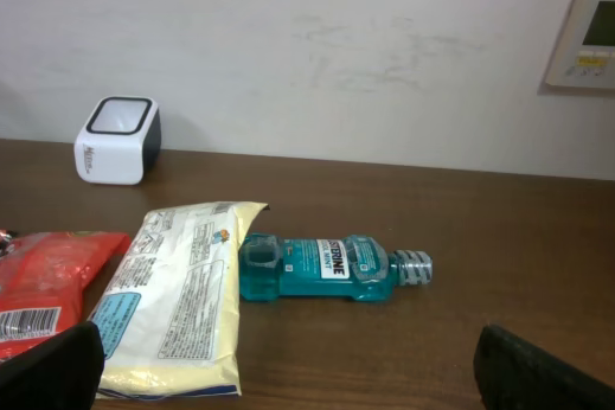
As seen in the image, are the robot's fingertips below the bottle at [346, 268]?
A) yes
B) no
A
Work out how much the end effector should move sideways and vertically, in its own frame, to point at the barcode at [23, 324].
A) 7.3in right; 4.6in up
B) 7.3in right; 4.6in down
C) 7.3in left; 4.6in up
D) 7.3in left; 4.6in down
D
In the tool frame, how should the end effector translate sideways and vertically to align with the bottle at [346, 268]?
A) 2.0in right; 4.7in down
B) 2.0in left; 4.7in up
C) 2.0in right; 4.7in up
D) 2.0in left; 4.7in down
A
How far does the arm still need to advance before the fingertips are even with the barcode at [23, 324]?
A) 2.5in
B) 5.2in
B
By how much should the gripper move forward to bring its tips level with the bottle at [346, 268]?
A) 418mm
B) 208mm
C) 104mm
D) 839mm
B
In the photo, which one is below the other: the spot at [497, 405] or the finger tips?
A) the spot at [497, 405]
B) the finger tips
A
